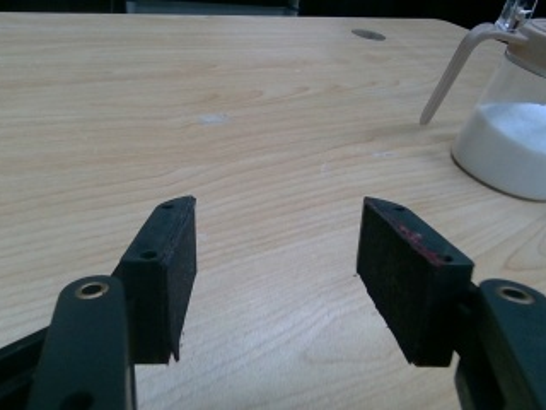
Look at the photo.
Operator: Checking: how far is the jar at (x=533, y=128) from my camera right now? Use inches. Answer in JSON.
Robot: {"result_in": 9.3}
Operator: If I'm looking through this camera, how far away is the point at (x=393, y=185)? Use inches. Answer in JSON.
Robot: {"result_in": 9.7}
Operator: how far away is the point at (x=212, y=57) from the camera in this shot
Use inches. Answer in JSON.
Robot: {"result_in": 14.6}
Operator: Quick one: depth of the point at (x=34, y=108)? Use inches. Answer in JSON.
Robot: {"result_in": 9.6}
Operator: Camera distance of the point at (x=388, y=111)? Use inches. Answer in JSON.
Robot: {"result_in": 13.3}
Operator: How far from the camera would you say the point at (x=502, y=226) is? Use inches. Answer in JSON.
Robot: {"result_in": 9.1}
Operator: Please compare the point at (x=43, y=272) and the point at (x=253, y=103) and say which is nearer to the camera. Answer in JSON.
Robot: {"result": "point at (x=43, y=272)"}
